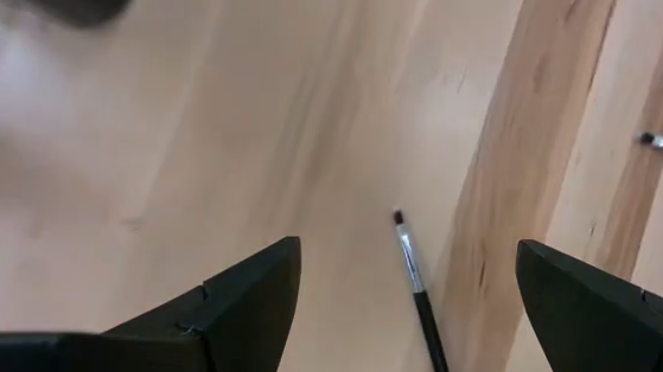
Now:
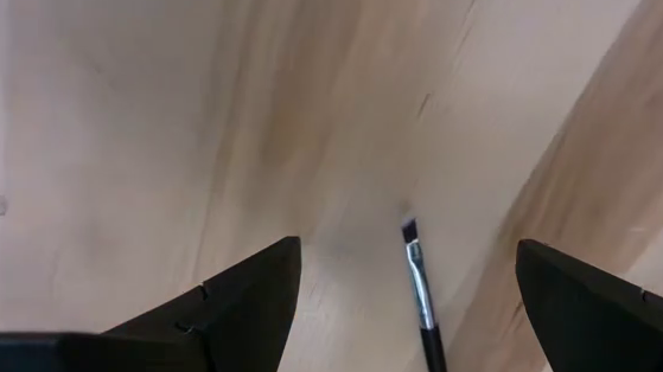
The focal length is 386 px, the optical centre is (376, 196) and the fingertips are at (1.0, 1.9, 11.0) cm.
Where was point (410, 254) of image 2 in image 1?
[400, 232]
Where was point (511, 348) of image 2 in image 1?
[484, 311]
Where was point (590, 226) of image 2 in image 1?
[509, 211]
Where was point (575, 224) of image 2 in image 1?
[500, 210]
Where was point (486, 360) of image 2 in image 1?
[468, 327]
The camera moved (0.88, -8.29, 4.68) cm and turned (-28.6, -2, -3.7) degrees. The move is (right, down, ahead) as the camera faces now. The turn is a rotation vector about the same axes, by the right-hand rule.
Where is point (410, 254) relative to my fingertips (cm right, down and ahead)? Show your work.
Same point in image 1: (400, 232)
Lens distortion: small
Without the rotation = (400, 232) rotated by (28.6, 2, 3.7) degrees = (421, 32)
Disparity in y = 32 − 254 = -222 px
Pixels from centre = 32 − 196 = -164 px
Depth = (focal length × move down − pixels from centre × move ahead) / disparity = (386 × (-8.29) − (-164) × 4.68) / (-222) = (-3199.94 − (-767.52)) / (-222) = -2432.42 / (-222) = 11.0 cm
Right of the camera = (x − centre x) × depth / focal length = (410 − 376) × 11.0 / 386 = 1.0 cm
Down from the camera = (y − centre y) × depth / focal length = (254 − 196) × 11.0 / 386 = 1.7 cm
From the fingertips = (right, down, depth) − fingertips = (1.0, 1.7, 11.0) − (1.0, 1.9, 11.0) = (0.0, -0.2, 0.0) cm
Between the fingers? yes
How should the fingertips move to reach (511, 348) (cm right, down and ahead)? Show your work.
Same point in image 1: (484, 311)
Lens distortion: small
Without the rotation = (484, 311) rotated by (28.6, 2, 3.7) degrees = (495, 121)
Disparity in y = 121 − 348 = -227 px
Pixels from centre = 121 − 196 = -75 px
Depth = (focal length × move down − pixels from centre × move ahead) / disparity = (386 × (-8.29) − (-75) × 4.68) / (-227) = (-3199.94 − (-351)) / (-227) = -2848.94 / (-227) = 12.6 cm
Right of the camera = (x − centre x) × depth / focal length = (511 − 376) × 12.6 / 386 = 4.4 cm
Down from the camera = (y − centre y) × depth / focal length = (348 − 196) × 12.6 / 386 = 5.0 cm
From the fingertips = (right, down, depth) − fingertips = (4.4, 5.0, 12.6) − (1.0, 1.9, 11.0) = (3.4, 3.1, 1.6) cm
Between the fingers? no
